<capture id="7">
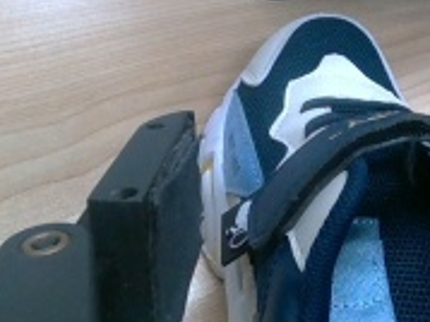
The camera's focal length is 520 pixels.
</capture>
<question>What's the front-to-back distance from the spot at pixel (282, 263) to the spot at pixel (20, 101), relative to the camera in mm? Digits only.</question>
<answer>104</answer>
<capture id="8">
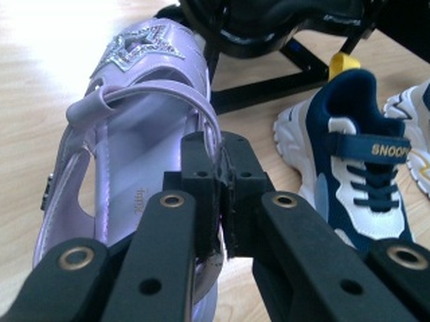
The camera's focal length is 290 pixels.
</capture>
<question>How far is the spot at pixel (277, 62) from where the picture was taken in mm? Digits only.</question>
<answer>465</answer>
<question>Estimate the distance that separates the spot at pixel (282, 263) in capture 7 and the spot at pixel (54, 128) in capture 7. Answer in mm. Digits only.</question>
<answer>135</answer>
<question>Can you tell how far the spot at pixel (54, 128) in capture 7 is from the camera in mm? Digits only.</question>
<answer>228</answer>
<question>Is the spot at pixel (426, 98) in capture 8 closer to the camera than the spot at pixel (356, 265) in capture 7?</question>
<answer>No.</answer>
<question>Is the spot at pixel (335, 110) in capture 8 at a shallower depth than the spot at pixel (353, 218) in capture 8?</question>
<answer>No.</answer>
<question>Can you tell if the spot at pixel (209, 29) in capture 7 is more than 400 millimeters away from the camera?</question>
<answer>No.</answer>
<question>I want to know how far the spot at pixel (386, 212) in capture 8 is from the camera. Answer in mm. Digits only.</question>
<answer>245</answer>
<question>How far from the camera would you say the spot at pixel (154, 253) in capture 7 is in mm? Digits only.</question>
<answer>81</answer>
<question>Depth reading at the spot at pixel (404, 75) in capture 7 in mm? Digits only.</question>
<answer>288</answer>
